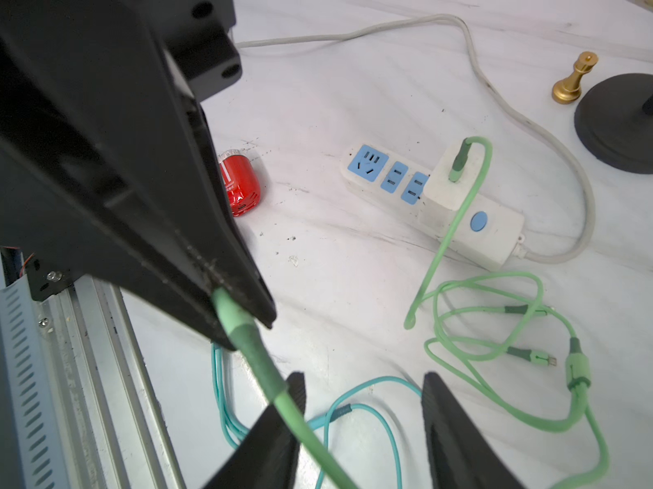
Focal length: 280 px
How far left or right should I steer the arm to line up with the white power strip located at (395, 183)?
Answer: From here, 0.030 m to the right.
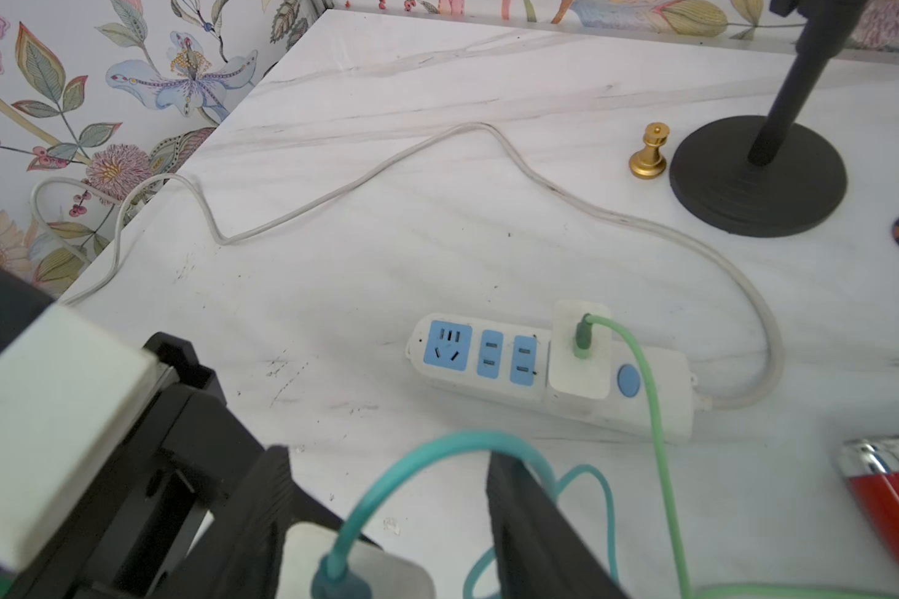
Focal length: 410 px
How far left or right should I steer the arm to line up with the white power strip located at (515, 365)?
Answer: From here, 0.090 m to the right.
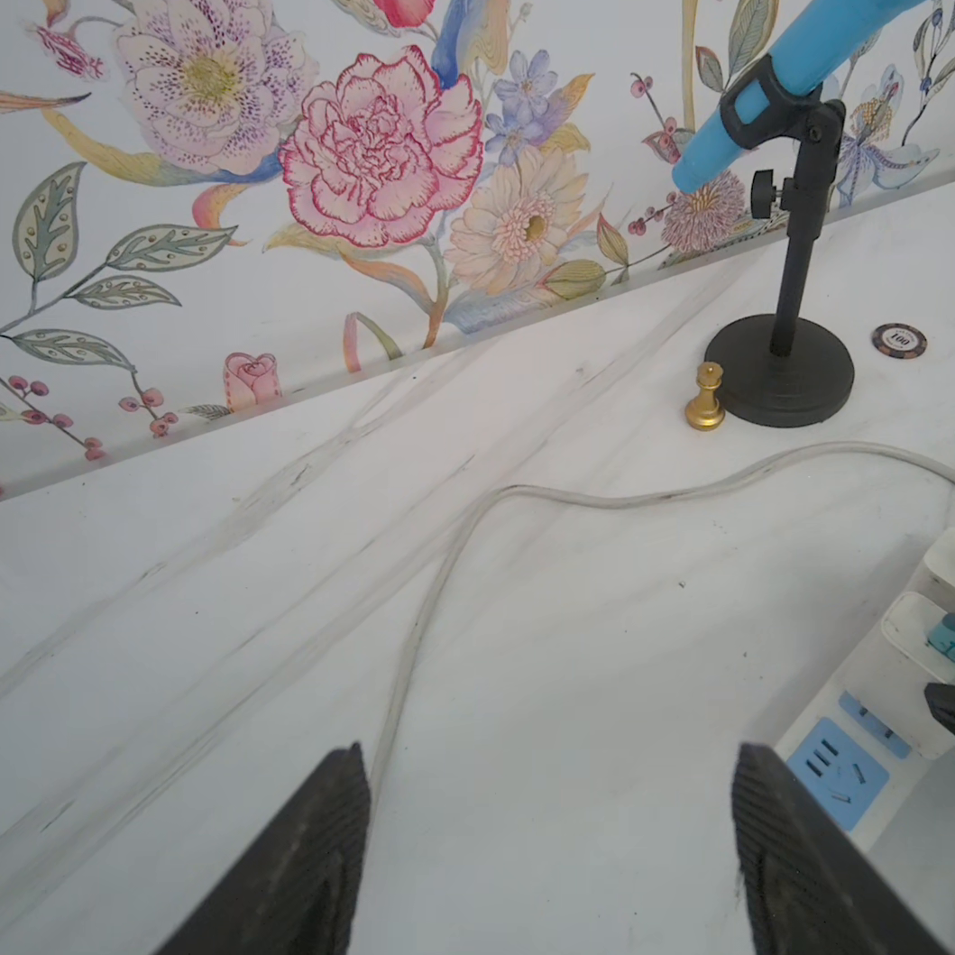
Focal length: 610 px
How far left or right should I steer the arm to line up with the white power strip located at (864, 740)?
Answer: From here, 0.145 m to the right.
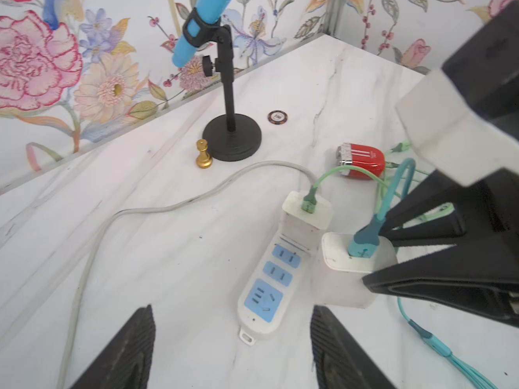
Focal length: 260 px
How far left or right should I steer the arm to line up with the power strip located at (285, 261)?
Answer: From here, 0.063 m to the right.
